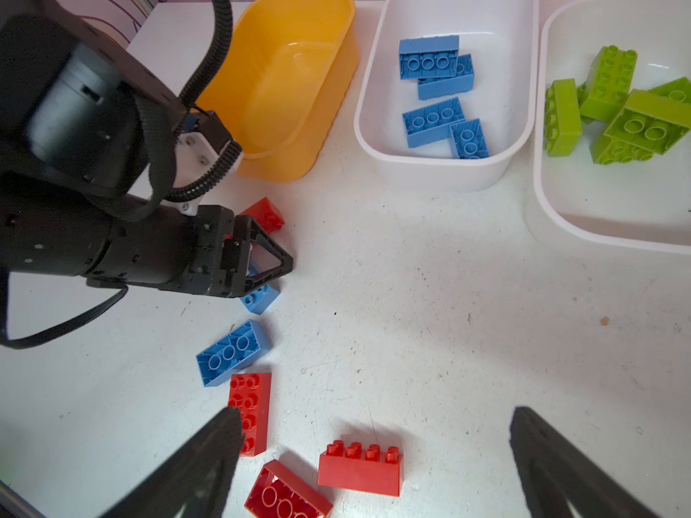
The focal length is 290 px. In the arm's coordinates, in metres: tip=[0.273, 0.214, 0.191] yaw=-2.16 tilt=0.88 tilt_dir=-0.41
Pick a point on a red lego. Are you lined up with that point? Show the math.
Red lego: pixel (372, 473)
Going straight down, the gripper lands at: (412, 399)
Offset right in the picture ~ -0.029 m
Offset up in the picture ~ -0.047 m
Picture right, in the arm's axes = (cos(yaw), sin(yaw)) = (cos(-2.16), sin(-2.16)) = (-0.556, -0.831)
Picture up, in the arm's axes = (-sin(yaw), cos(yaw)) = (0.831, -0.556)
Move = offset right * picture right + offset up * picture up = -0.029 * (-0.556, -0.831) + (-0.047) * (0.831, -0.556) = (-0.023, 0.050) m
New position = tip + move = (0.273, 0.214) + (-0.023, 0.050) = (0.250, 0.264) m
Distance to move = sqrt((-0.023)**2 + 0.050**2) = 0.055 m
Lined up (within 0.02 m)? 0.055 >= 0.02, so no
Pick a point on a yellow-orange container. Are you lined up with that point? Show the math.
Yellow-orange container: pixel (274, 94)
Going straight down, the gripper lands at: (412, 399)
Offset right in the picture ~ -0.172 m
Offset up in the picture ~ 0.372 m
Picture right, in the arm's axes = (cos(yaw), sin(yaw)) = (cos(-2.16), sin(-2.16)) = (-0.556, -0.831)
Picture up, in the arm's axes = (-sin(yaw), cos(yaw)) = (0.831, -0.556)
Move = offset right * picture right + offset up * picture up = -0.172 * (-0.556, -0.831) + 0.372 * (0.831, -0.556) = (0.405, -0.064) m
New position = tip + move = (0.273, 0.214) + (0.405, -0.064) = (0.678, 0.150) m
Distance to move = sqrt(0.405**2 + (-0.064)**2) = 0.410 m
Lined up (within 0.02 m)? 0.410 >= 0.02, so no
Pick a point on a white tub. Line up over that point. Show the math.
White tub: pixel (496, 26)
Going straight down, the gripper lands at: (412, 399)
Offset right in the picture ~ 0.129 m
Offset up in the picture ~ 0.392 m
Picture right, in the arm's axes = (cos(yaw), sin(yaw)) = (cos(-2.16), sin(-2.16)) = (-0.556, -0.831)
Picture up, in the arm's axes = (-sin(yaw), cos(yaw)) = (0.831, -0.556)
Move = offset right * picture right + offset up * picture up = 0.129 * (-0.556, -0.831) + 0.392 * (0.831, -0.556) = (0.254, -0.325) m
New position = tip + move = (0.273, 0.214) + (0.254, -0.325) = (0.527, -0.111) m
Distance to move = sqrt(0.254**2 + (-0.325)**2) = 0.412 m
Lined up before moving (within 0.02 m)? 0.412 >= 0.02, so no
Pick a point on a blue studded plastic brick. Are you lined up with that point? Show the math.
Blue studded plastic brick: pixel (427, 55)
Going straight down, the gripper lands at: (412, 399)
Offset right in the picture ~ 0.040 m
Offset up in the picture ~ 0.321 m
Picture right, in the arm's axes = (cos(yaw), sin(yaw)) = (cos(-2.16), sin(-2.16)) = (-0.556, -0.831)
Picture up, in the arm's axes = (-sin(yaw), cos(yaw)) = (0.831, -0.556)
Move = offset right * picture right + offset up * picture up = 0.040 * (-0.556, -0.831) + 0.321 * (0.831, -0.556) = (0.245, -0.212) m
New position = tip + move = (0.273, 0.214) + (0.245, -0.212) = (0.518, 0.002) m
Distance to move = sqrt(0.245**2 + (-0.212)**2) = 0.324 m
Lined up (within 0.02 m)? 0.324 >= 0.02, so no
